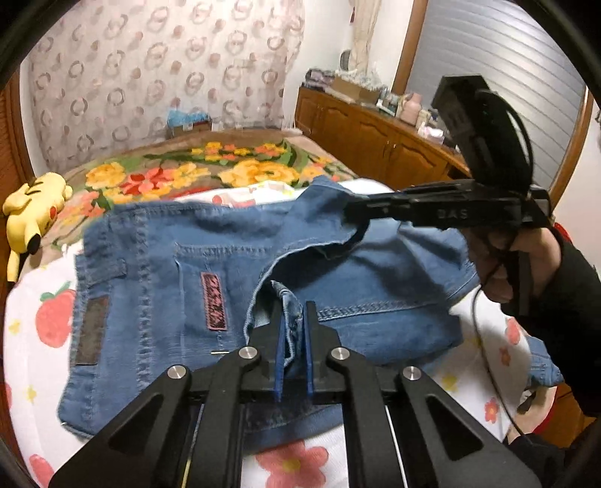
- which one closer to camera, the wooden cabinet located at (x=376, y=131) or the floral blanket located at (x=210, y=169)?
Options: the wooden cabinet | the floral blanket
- the floral blanket
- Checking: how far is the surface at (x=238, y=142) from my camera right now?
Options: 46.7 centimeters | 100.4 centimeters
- 100.4 centimeters
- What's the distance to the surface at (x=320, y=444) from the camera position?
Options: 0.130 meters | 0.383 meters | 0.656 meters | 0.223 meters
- 0.130 meters
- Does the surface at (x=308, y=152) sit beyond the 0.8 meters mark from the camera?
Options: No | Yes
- Yes
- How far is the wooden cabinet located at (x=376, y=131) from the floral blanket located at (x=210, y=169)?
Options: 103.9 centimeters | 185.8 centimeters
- 103.9 centimeters
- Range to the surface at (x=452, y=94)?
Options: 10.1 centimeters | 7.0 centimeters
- 10.1 centimeters
